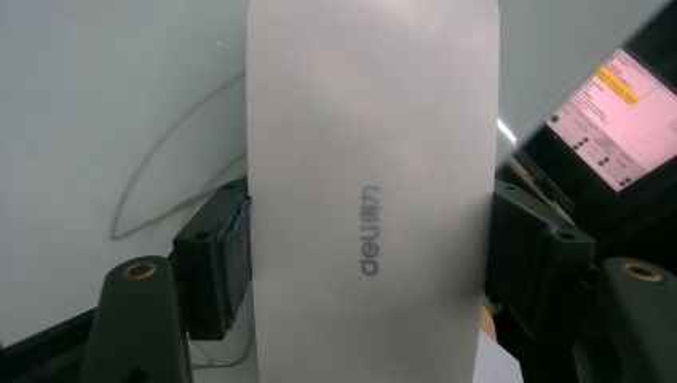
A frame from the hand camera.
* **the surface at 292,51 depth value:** 8.4 cm
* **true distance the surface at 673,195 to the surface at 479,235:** 161.3 cm
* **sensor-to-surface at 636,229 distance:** 127.8 cm
